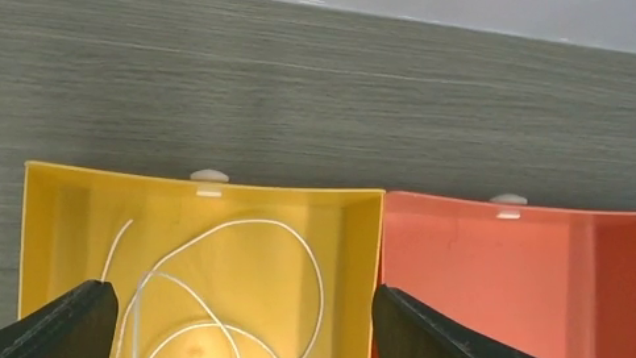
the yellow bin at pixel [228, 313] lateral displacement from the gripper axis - left 12 mm
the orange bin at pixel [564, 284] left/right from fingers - right 219 mm
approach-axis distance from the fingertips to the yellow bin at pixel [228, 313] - 83 mm
